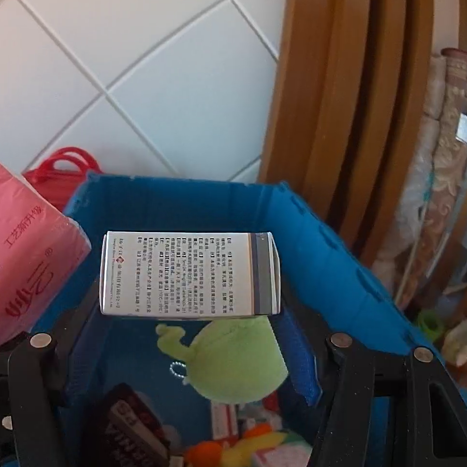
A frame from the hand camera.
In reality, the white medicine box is 2.9 centimeters wide.
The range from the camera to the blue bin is 43.9 centimeters.
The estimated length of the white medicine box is 6.1 centimeters.
